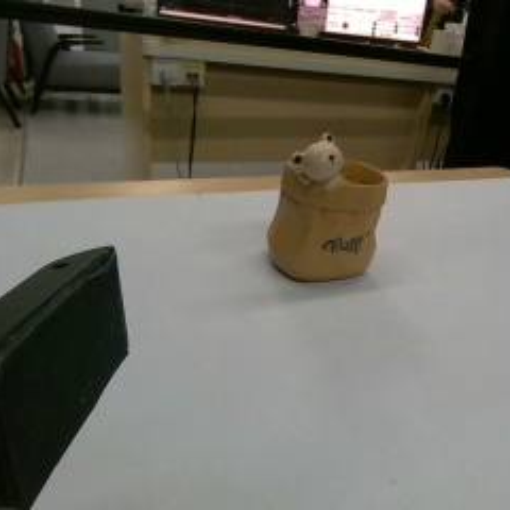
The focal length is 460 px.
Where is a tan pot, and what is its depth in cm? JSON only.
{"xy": [328, 228], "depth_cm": 32.4}
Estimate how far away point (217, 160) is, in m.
1.73
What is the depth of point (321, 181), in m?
0.31
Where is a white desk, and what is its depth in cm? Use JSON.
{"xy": [332, 423], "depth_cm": 22.7}
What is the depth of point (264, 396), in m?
0.24
